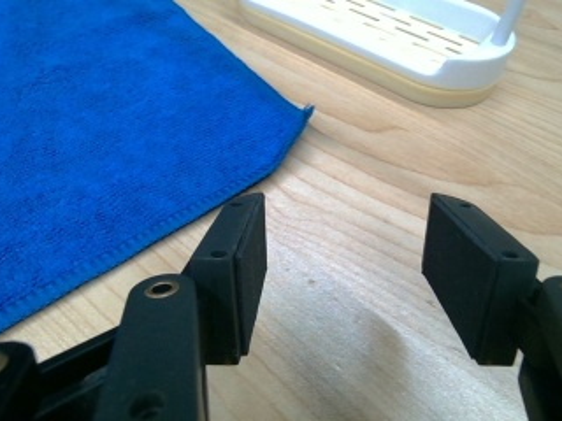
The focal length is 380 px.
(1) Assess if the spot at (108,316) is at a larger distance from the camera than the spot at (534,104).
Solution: No
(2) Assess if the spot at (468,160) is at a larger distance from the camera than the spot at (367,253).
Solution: Yes
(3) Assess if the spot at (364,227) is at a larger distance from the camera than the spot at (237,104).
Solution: No
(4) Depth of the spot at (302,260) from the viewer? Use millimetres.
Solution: 134 mm
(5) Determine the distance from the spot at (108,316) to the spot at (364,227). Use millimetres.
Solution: 92 mm
